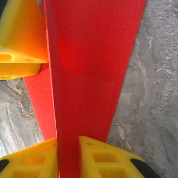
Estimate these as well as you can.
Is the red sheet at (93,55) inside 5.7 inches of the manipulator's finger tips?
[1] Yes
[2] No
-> 1
